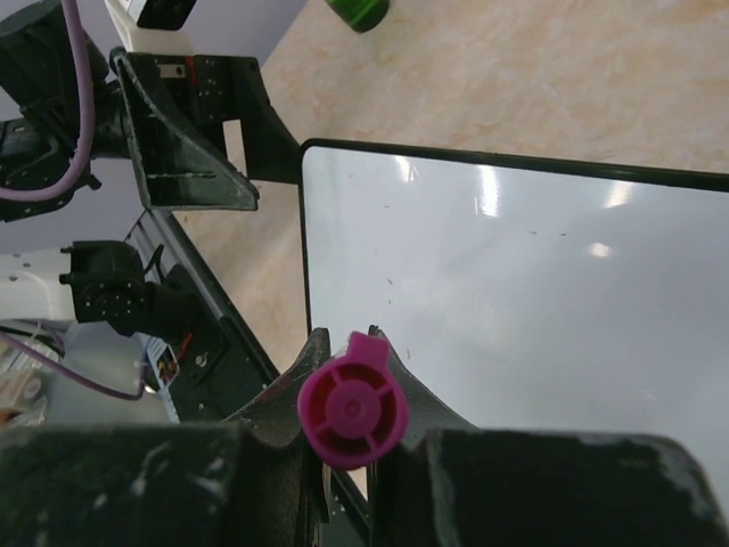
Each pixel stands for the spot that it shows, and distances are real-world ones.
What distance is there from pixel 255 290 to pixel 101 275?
0.16 metres

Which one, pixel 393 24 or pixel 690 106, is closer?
pixel 690 106

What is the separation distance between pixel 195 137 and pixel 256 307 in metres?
0.25

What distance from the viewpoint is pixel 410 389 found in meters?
0.09

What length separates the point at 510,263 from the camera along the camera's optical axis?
0.21m

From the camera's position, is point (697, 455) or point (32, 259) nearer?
point (697, 455)

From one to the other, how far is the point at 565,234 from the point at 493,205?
0.04 m

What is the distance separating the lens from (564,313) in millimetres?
198

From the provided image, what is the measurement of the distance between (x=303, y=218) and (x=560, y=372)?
20.2 centimetres

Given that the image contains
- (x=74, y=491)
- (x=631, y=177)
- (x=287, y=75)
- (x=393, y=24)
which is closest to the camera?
(x=74, y=491)

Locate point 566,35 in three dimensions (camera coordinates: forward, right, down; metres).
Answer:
(0.385, 0.177, -0.211)

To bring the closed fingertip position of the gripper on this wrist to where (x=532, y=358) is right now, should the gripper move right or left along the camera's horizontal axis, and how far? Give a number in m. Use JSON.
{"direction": "right", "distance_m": 0.085}

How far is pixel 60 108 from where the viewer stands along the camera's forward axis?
337 millimetres

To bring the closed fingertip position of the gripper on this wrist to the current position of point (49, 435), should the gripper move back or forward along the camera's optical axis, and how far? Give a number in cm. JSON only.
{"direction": "back", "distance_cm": 11.4}

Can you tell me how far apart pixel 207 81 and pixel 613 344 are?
0.33 meters

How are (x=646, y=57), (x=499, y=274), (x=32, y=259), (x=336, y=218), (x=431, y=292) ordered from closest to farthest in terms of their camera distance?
(x=499, y=274) → (x=431, y=292) → (x=336, y=218) → (x=646, y=57) → (x=32, y=259)

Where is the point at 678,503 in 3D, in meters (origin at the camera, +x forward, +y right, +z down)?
(0.033, 0.023, 0.017)

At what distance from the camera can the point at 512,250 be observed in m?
0.21

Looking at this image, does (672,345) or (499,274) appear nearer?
(672,345)

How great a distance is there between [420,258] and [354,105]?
34.3cm

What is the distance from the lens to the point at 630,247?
17.1cm

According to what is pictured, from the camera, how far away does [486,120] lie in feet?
1.33

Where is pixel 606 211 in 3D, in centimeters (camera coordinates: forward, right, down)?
(17.4, 9.5, -2.6)

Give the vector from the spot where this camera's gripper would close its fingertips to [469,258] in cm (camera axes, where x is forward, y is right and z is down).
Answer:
(7.8, 5.7, -3.0)

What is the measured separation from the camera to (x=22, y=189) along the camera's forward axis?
13.70 inches

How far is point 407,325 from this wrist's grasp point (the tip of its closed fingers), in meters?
0.13

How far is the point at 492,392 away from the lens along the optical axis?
0.786 ft
